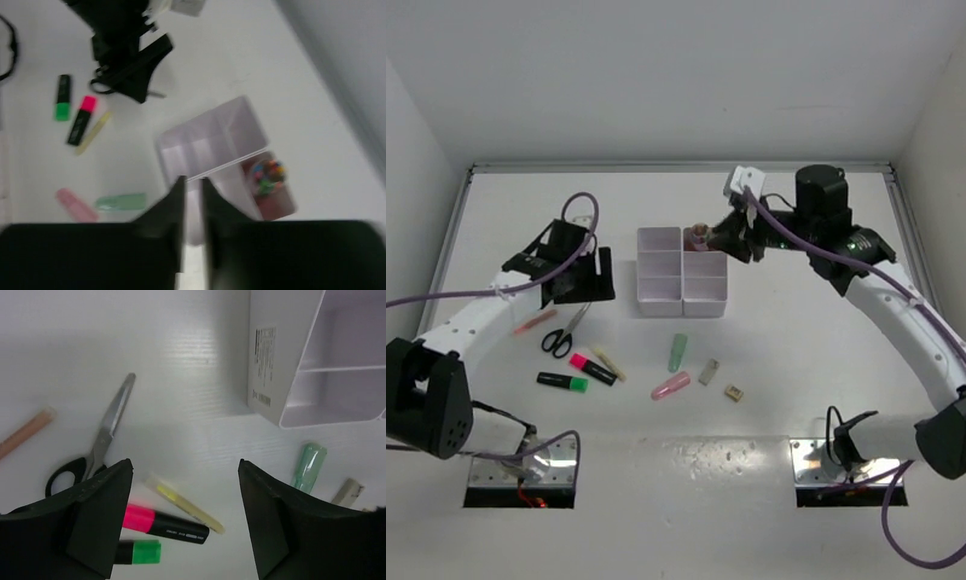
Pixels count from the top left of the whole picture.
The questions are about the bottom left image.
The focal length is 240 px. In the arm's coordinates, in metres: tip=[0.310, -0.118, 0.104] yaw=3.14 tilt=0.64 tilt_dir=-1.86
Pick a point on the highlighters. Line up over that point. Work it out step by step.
Highlighters: pixel (166, 525)
Where the gripper would land: (168, 429)
Error right in the image ≈ -0.008 m
Error up in the image ≈ -0.107 m
Image right, in the arm's axes = (cos(yaw), sin(yaw)) = (cos(3.14), sin(3.14)) = (-1.000, 0.002)
Image up, in the arm's axes = (-sin(yaw), cos(yaw)) = (-0.002, -1.000)
Move = error right × image right + error up × image up = -0.008 × (-1.000, 0.002) + (-0.107) × (-0.002, -1.000) = (0.008, 0.107) m
New position = tip + move = (0.310, -0.118) + (0.008, 0.107) = (0.318, -0.011) m
Length of the move = √(0.008² + 0.107²) = 0.107 m
Lined up to begin with (within 0.02 m)? 0.107 ≥ 0.02, so no
